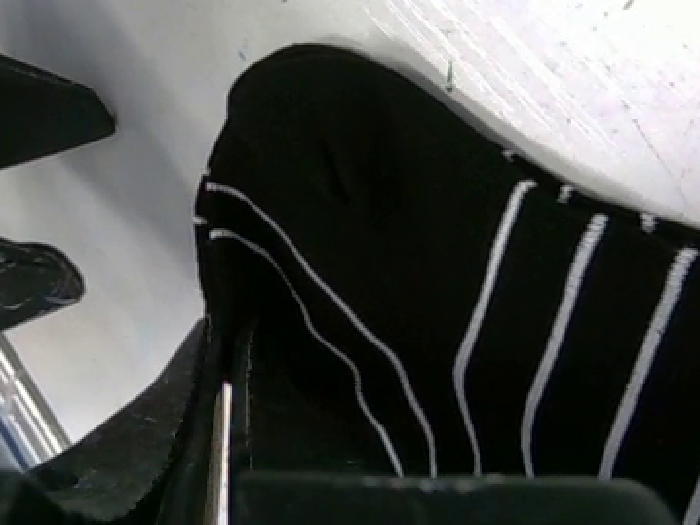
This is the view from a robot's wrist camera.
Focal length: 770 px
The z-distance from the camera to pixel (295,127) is 12.5 centimeters.
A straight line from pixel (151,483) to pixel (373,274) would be 6.0 centimeters long.
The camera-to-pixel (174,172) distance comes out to 17.3 centimeters.
